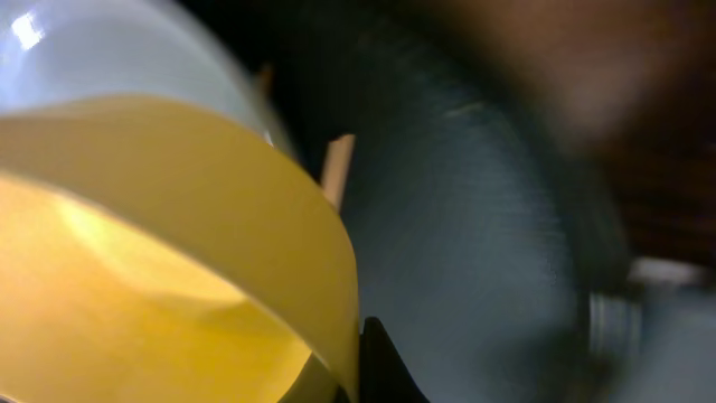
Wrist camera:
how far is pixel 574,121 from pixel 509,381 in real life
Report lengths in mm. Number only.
140
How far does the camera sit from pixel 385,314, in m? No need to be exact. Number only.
0.19
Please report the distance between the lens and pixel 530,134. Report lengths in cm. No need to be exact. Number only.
14
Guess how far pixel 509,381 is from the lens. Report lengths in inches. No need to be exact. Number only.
8
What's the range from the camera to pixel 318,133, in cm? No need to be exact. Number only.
16
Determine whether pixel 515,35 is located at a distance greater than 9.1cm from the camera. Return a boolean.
True
